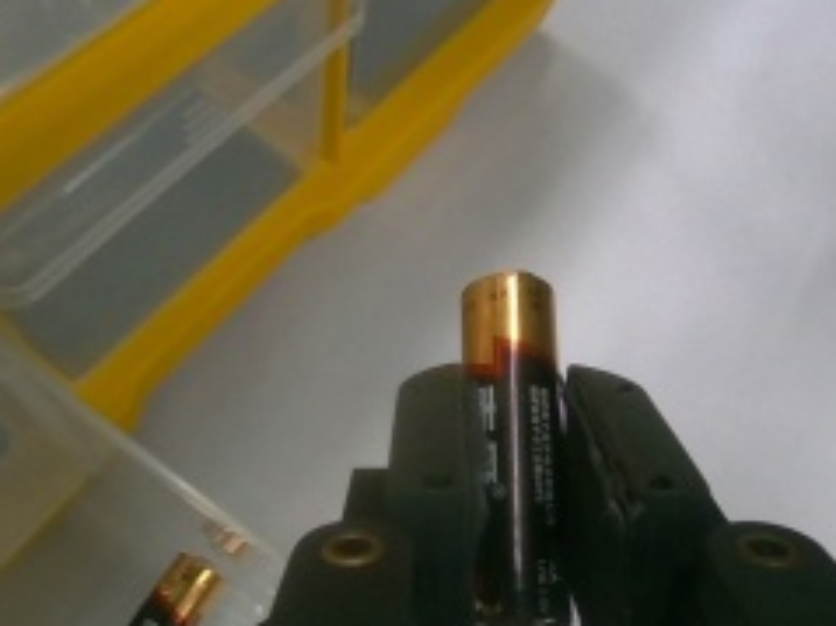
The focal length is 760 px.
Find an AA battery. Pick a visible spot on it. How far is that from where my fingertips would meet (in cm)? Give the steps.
Where the fingertips would meet: at (505, 435), depth ≈ 11.4 cm
AA battery: at (508, 361), depth ≈ 9.3 cm
Ahead = object depth − fingertip depth = 9.3 − 11.4 = -2.1 cm
Right of the fingertips ≈ -0.1 cm
Down from the fingertips ≈ -1.0 cm
Total distance = √(ahead² + right² + down²) = √((-2.1)² + (-0.1)² + (-1.0)²) = 2.3 cm
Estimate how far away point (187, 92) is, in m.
0.163
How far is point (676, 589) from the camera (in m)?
0.075
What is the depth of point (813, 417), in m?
0.279
